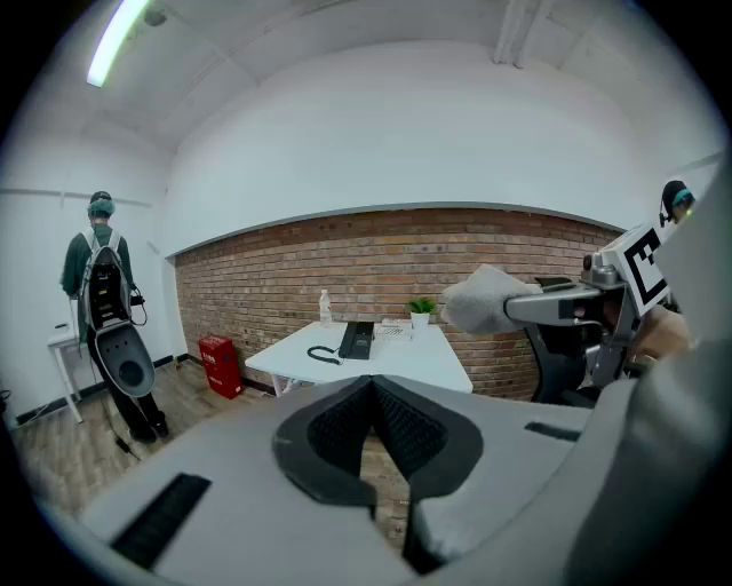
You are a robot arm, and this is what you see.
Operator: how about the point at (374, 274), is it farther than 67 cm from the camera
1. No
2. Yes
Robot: 2.
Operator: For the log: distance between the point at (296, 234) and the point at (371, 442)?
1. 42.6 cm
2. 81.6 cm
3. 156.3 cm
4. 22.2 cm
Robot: 3.
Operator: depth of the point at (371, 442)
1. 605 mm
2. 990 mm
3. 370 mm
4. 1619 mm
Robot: 2.
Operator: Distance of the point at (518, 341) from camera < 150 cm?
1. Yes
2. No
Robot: 1.
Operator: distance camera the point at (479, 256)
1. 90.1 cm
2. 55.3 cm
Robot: 1.
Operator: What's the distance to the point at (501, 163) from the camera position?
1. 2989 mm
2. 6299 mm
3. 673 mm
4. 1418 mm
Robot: 3.
